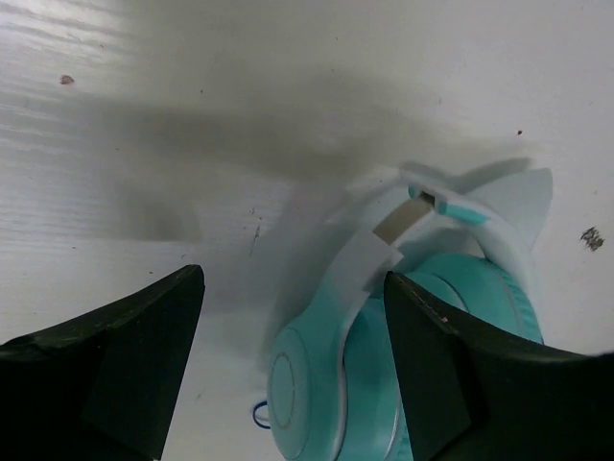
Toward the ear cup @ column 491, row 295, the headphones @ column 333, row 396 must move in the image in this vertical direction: up.
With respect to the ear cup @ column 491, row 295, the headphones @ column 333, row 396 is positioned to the left in the frame.
